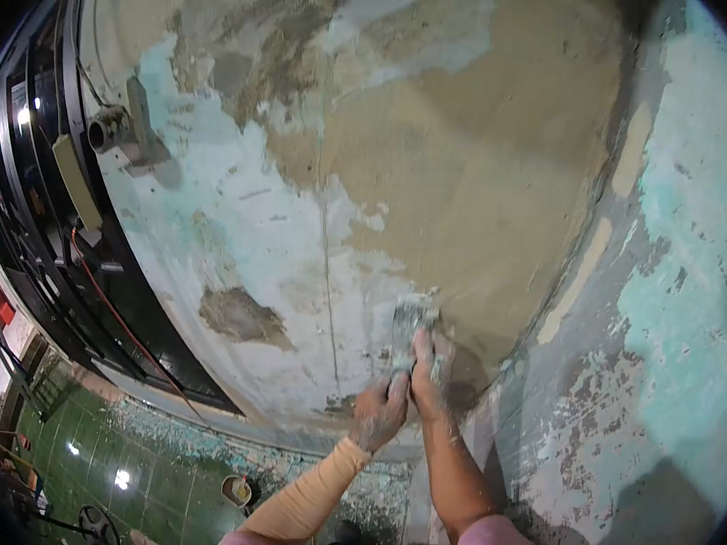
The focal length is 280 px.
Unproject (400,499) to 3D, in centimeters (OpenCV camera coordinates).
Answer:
(18.6, 119.2, 110.5)

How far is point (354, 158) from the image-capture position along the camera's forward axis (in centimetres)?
26.7

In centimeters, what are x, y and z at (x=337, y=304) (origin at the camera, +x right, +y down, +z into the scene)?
(-4.0, 4.8, 41.7)

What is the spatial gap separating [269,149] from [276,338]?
351mm

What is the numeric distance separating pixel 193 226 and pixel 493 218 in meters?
0.39

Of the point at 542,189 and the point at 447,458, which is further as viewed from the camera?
the point at 447,458

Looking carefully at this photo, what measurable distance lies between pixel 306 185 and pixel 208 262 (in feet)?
0.71

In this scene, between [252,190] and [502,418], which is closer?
[252,190]

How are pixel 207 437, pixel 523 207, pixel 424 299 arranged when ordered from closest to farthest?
pixel 523 207 < pixel 424 299 < pixel 207 437

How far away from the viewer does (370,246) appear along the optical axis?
0.34 m

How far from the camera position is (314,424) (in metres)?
0.86

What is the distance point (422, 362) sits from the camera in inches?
14.44

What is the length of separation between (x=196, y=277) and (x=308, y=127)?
1.052 feet

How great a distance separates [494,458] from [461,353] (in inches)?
10.22

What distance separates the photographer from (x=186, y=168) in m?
0.28

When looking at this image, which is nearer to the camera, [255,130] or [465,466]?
[255,130]

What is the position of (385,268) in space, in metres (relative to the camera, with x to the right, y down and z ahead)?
(0.028, -0.005, 0.361)

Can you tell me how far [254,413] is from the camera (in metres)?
0.86

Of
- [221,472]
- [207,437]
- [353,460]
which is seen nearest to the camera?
[353,460]

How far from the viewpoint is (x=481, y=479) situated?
32.4 centimetres

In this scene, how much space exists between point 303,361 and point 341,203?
37.0 centimetres

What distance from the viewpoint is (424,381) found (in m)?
0.35

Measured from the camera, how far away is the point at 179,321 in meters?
0.52
